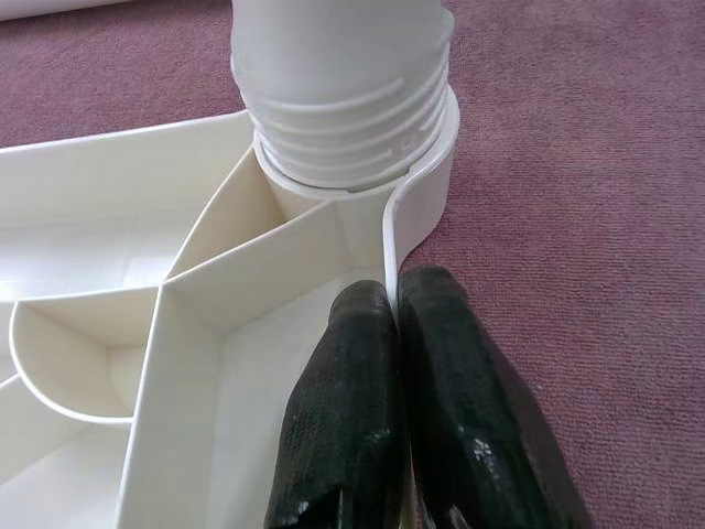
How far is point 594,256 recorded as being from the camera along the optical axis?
142 mm

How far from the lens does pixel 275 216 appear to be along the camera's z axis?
0.534 ft

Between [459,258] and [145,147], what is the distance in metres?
0.125

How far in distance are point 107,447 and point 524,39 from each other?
0.776 ft

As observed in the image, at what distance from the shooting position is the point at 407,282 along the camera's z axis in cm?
9.8

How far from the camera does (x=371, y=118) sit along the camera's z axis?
0.342ft

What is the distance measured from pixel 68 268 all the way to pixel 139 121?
8.6 centimetres

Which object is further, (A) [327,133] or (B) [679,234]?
(B) [679,234]

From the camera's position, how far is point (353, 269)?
6.05 inches

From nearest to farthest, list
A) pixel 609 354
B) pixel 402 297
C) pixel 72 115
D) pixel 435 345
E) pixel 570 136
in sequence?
pixel 435 345 < pixel 402 297 < pixel 609 354 < pixel 570 136 < pixel 72 115

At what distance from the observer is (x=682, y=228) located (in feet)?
0.462

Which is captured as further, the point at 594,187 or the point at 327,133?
the point at 594,187

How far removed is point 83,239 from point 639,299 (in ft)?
0.712

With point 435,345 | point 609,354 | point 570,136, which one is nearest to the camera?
point 435,345

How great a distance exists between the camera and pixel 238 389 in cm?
14.6

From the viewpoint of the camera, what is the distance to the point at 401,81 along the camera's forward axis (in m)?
0.101

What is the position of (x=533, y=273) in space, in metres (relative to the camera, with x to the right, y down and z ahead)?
(0.057, 0.003, 0.143)

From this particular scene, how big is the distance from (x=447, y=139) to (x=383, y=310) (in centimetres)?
6.4

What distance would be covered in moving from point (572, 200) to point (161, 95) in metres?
0.211

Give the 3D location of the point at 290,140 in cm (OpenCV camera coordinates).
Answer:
(-1.6, -3.0, 11.0)

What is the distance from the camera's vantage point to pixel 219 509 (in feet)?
0.416

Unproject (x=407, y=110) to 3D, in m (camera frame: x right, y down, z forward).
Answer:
(0.012, -0.036, 0.107)

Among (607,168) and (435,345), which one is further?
(607,168)
